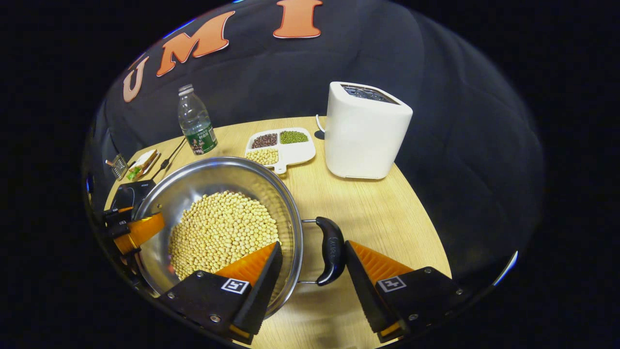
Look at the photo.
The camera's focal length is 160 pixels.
Give me the range from the camera to the spot at column 352, row 251. Give it in cm. 11.5
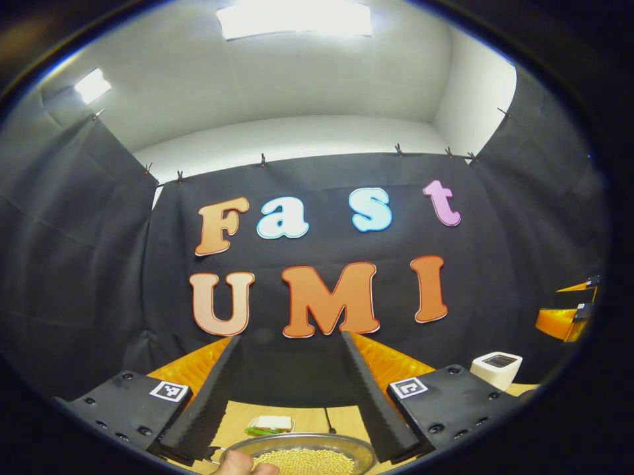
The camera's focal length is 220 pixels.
Give me the range from the camera to the spot at column 193, row 154. Give it in cm. 185.4
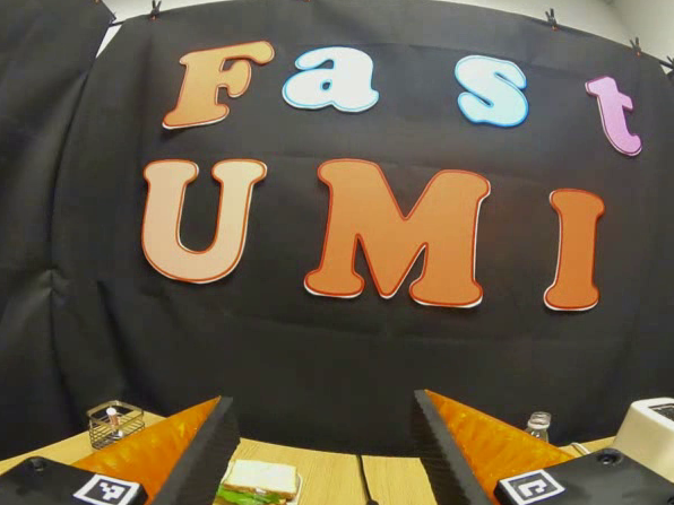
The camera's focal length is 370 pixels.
Give me the range from the camera to the spot at column 588, row 341. Give it in cm. 62.8
